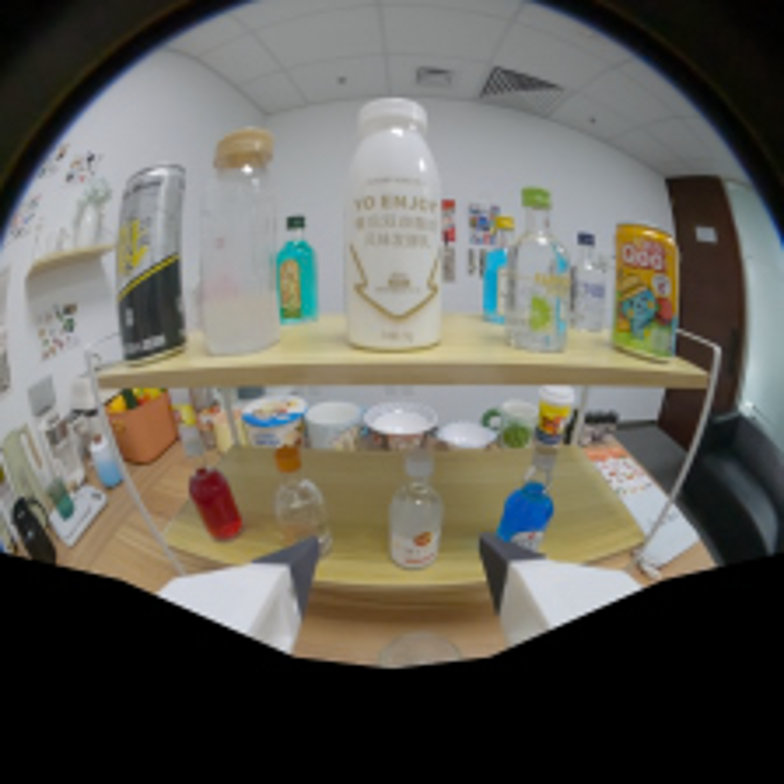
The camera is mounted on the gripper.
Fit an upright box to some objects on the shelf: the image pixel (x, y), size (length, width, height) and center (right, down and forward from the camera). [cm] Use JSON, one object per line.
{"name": "clear glass bottle", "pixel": [414, 512], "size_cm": [3.6, 2.2, 9.8], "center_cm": [1.6, 9.1, 19.9]}
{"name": "blue liquid bottle", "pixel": [526, 516], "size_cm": [4.1, 2.1, 7.4], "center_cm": [10.0, 10.2, 20.0]}
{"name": "clear glass bottle", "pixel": [299, 509], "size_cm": [3.6, 2.3, 9.7], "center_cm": [-6.6, 9.1, 20.4]}

